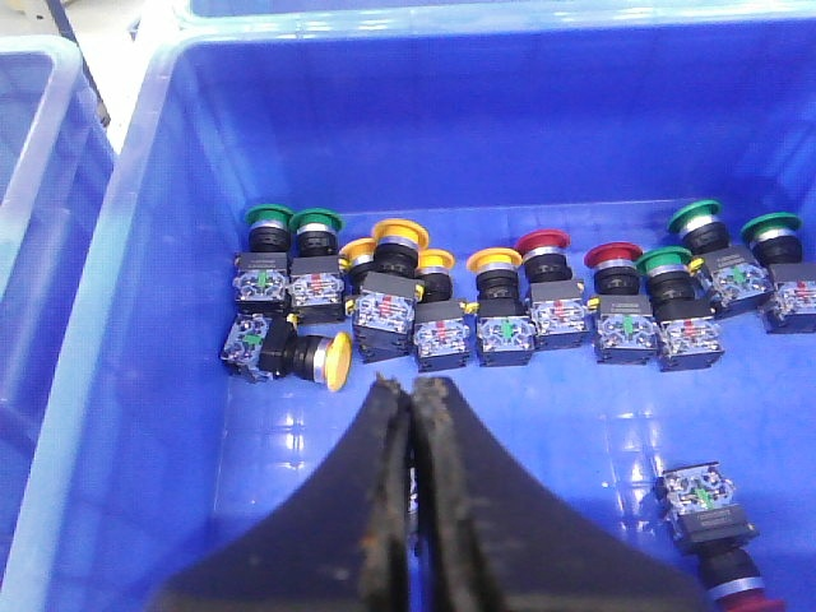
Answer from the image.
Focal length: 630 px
In which direction and by how much should the end effector translate sideways to align with the blue crate at (55, 149)? Report lengths in centimeters. Digits only. Count right as positive.
-17.3

For the next grasp on the dark red-capped button at (607, 251), shift left or shift right?
right

How far must the end effector move forward until its tips are level with the blue crate at (55, 149)? Report lengths in centimeters. Digits only.
22.4

What's the along-axis gap between the gripper tips and the dark red-capped button at (607, 251)? Report lengths in centimeters. Digits only.
30.2

